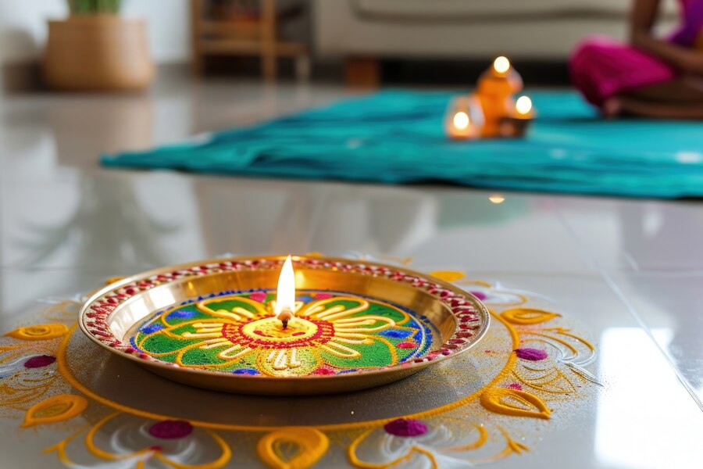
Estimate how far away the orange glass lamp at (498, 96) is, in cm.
220.1
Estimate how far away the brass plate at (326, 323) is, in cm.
76.7
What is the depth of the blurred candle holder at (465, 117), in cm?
210.7
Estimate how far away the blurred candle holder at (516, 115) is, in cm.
215.6
